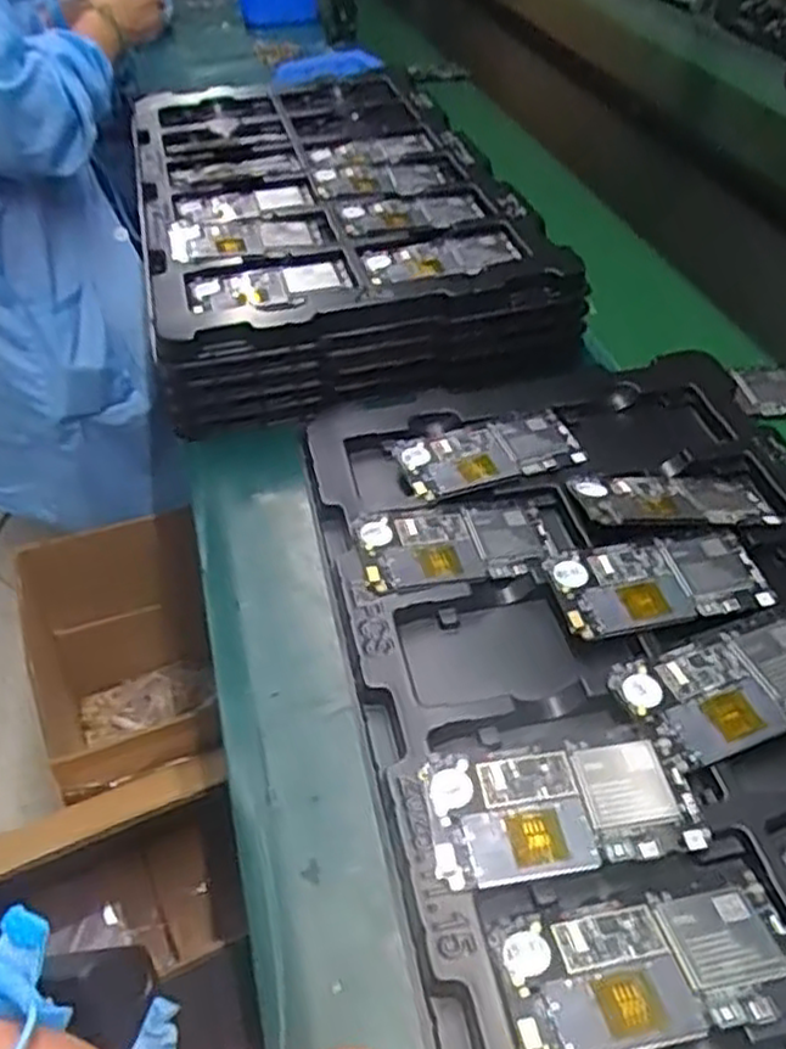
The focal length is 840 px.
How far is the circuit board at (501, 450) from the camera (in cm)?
59.6
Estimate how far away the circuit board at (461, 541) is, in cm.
53.4
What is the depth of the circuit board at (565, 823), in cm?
39.8
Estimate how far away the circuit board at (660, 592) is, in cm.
50.3
